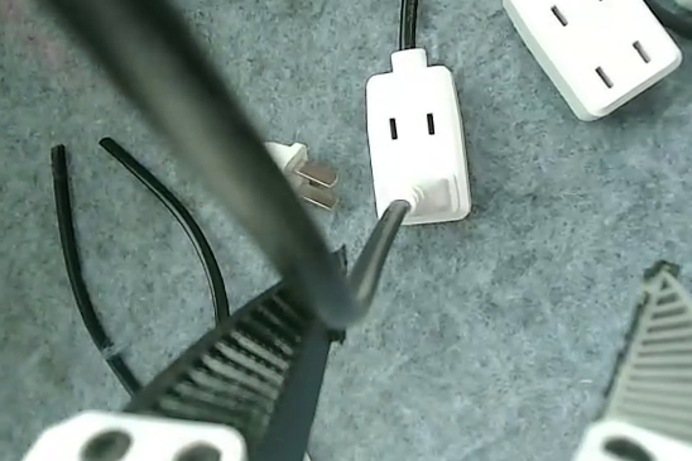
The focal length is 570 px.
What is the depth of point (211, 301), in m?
0.23
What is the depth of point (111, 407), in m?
0.24
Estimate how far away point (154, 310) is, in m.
0.23
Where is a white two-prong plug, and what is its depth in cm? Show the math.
Location: (311, 179)
Edges: (270, 141), (336, 202)
Apparent span = √((336 − 270)² + (202 − 141)²) = 90 px
Physical span ≈ 3.2 cm
Depth = focal length × physical span / apparent span = 570 × 3.2 / 90 = 20.3 cm
